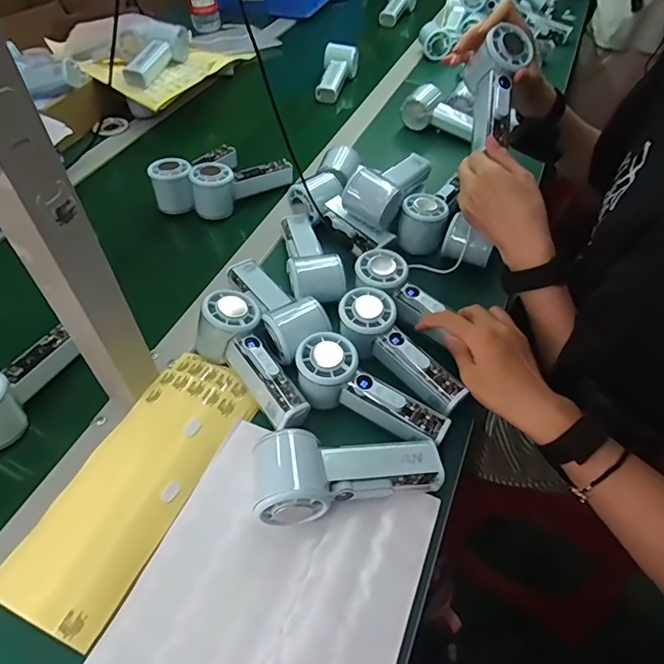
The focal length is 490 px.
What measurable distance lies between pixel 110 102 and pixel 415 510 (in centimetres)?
79.1

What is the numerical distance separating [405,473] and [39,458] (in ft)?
1.235

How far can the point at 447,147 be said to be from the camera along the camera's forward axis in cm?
82.3

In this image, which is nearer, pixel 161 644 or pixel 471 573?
pixel 161 644

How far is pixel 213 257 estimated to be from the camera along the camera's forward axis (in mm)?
724

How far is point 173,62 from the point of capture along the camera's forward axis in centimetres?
84.3

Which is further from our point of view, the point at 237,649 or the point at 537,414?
the point at 537,414

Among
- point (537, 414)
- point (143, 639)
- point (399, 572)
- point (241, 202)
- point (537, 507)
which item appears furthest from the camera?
point (537, 507)

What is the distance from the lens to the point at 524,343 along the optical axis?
0.456 meters

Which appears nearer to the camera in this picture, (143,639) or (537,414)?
(143,639)

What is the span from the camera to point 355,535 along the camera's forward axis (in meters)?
0.390

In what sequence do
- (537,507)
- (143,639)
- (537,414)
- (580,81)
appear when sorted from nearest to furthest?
(143,639) → (537,414) → (537,507) → (580,81)

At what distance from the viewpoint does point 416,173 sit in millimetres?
654

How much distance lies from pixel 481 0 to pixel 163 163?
0.777 m

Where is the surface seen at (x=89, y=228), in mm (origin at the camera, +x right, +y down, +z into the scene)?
(-173, -74, 347)

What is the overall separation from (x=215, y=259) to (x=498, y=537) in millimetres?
704

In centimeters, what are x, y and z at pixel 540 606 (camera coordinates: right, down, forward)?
(37.1, 48.7, 86.2)

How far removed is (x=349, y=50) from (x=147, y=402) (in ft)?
2.533

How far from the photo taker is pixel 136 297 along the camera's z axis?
2.324 feet

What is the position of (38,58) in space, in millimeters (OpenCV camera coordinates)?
(-499, -465, 827)

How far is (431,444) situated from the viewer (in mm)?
417

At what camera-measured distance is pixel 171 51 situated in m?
0.826

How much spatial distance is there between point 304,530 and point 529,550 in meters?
0.653
